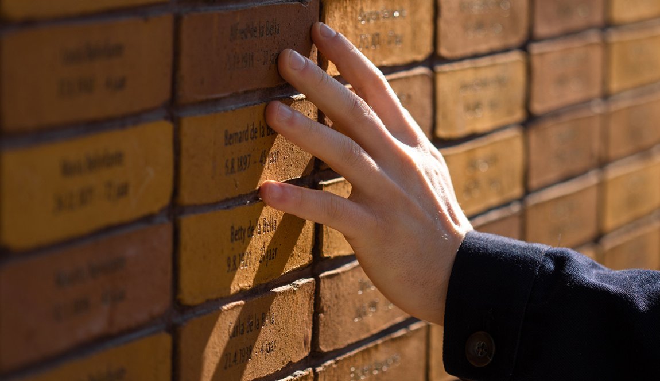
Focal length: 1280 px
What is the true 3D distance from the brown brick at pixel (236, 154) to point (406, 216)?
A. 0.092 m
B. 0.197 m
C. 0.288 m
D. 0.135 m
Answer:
D. 0.135 m
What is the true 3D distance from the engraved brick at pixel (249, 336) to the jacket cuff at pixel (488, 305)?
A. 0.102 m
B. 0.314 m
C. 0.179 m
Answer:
C. 0.179 m
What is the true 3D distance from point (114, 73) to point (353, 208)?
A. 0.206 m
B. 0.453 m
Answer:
A. 0.206 m
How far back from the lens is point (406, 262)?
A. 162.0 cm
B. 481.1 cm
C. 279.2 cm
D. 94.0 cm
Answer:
D. 94.0 cm
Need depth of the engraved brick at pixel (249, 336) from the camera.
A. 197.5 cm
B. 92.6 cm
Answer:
B. 92.6 cm
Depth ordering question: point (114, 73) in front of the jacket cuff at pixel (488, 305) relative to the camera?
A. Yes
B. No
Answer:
A. Yes
